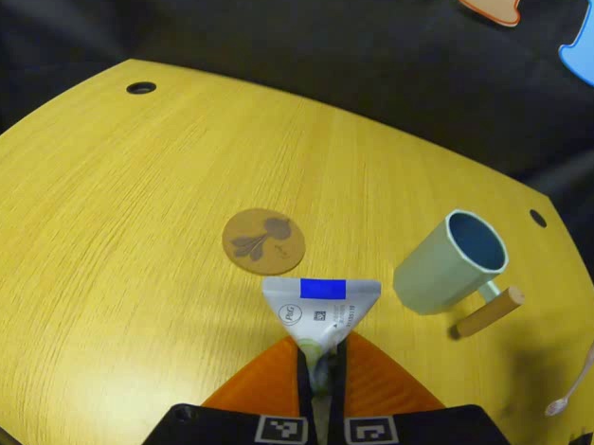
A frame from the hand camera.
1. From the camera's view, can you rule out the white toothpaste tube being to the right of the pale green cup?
yes
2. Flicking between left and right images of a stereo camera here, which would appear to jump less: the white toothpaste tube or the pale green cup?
the pale green cup
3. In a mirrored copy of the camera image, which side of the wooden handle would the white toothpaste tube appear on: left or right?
right
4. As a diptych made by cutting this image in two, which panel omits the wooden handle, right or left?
left
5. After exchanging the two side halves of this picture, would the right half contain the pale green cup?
no
